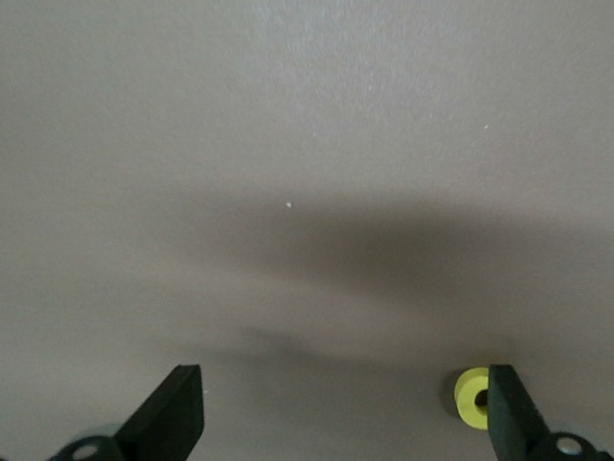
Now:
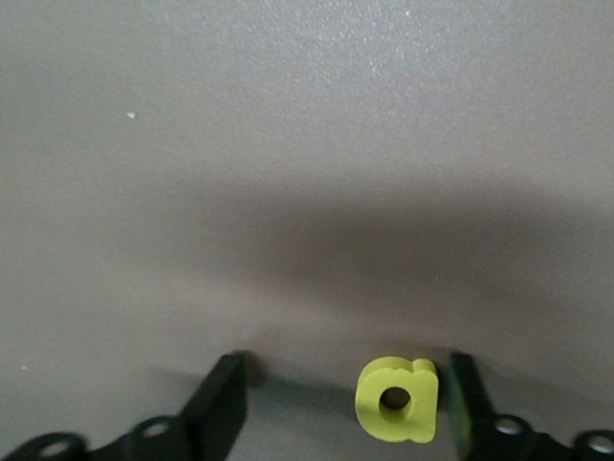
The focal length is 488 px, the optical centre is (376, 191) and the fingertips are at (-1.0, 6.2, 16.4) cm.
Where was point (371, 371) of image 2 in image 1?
[468, 379]
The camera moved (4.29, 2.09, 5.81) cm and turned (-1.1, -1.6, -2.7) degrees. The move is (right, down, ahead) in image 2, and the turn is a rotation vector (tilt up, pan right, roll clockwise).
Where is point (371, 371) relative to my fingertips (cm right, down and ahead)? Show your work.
In image 1: (468, 379)
Lens distortion: small
Corrected for the turn = (468, 379) rotated by (1.1, 1.6, 2.7) degrees = (473, 374)
Parallax in x = 473 - 371 = 102 px
Pixels from centre = 473 - 376 = 97 px
Depth = (focal length * move right - pixels from centre * move ahead) / parallax = (488 * 4.29 - 97 * 5.81) / 102 = (2093.52 - 563.57) / 102 = 1529.95 / 102 = 15.0 cm
Right of the camera = (x - centre x) * depth / focal length = (371 - 376) * 15.0 / 488 = -0.2 cm
Down from the camera = (y - centre y) * depth / focal length = (371 - 191) * 15.0 / 488 = 5.5 cm
From the fingertips = (right, down, depth) - fingertips = (-0.2, 5.5, 15.0) - (-1.0, 6.2, 16.4) = (0.8, -0.7, -1.4) cm
Between the fingers? yes
